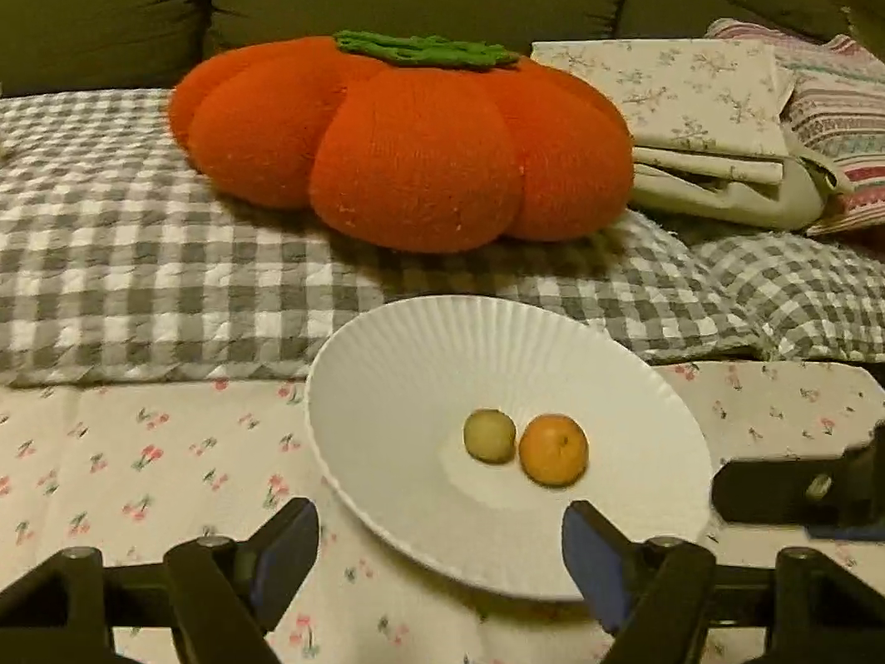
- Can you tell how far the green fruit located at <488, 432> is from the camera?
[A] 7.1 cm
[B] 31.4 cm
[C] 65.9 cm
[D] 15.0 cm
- B
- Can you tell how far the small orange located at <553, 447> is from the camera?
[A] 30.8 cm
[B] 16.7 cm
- A
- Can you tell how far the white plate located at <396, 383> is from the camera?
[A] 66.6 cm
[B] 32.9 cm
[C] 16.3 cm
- B
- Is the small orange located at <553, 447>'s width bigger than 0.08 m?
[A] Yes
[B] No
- B
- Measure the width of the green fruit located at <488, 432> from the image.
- 2.6 cm
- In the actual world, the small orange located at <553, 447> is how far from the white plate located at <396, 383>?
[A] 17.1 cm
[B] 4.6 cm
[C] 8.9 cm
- C
